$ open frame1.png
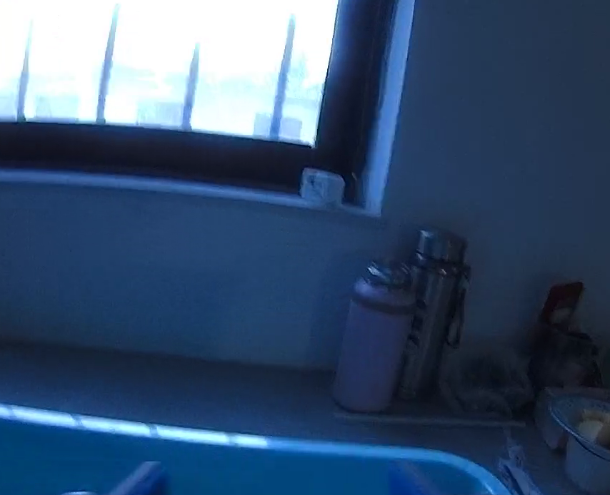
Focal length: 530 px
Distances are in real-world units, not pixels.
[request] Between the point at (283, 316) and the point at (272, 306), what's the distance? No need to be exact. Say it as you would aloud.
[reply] Two centimetres
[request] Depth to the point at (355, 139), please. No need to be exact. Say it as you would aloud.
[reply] Seventy-two centimetres
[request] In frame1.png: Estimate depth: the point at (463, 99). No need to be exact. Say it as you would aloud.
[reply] Sixty-five centimetres
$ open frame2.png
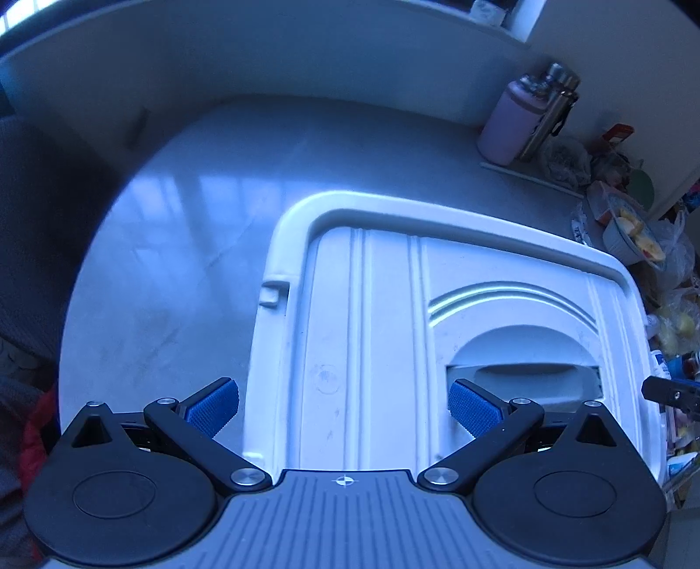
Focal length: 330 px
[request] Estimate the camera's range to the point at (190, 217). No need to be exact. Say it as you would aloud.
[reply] Forty-four centimetres
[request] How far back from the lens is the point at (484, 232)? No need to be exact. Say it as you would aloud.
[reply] Twenty centimetres
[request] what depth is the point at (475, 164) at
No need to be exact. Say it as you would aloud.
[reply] Sixty centimetres
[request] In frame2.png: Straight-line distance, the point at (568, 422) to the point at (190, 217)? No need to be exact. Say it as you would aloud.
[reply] Forty-nine centimetres
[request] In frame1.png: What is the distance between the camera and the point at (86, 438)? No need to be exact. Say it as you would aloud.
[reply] Twenty-one centimetres
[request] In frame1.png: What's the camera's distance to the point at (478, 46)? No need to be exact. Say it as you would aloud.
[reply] Sixty-four centimetres
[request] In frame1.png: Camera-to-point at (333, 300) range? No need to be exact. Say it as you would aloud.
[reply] Sixty-seven centimetres
